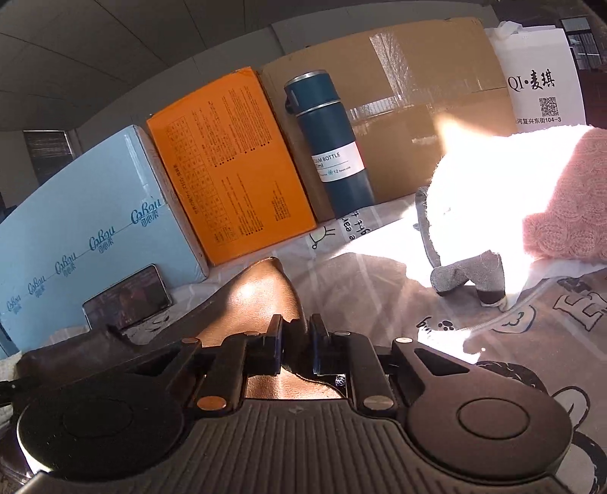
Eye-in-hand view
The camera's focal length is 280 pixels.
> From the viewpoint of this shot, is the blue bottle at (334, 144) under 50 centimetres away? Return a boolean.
true
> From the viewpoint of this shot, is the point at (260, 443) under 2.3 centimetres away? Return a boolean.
false
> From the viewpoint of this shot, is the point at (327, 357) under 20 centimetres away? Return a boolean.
true
